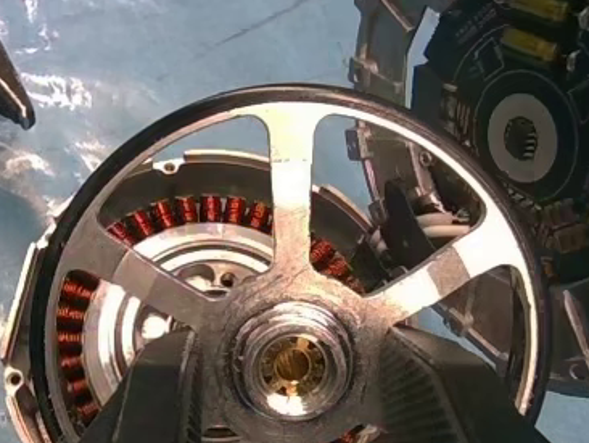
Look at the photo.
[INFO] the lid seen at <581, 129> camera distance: 0.109 metres.
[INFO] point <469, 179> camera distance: 0.105 metres.
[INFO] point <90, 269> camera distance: 0.096 metres.
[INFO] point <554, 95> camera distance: 0.113 metres.
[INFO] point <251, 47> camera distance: 0.240 metres.
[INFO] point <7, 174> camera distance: 0.190 metres.
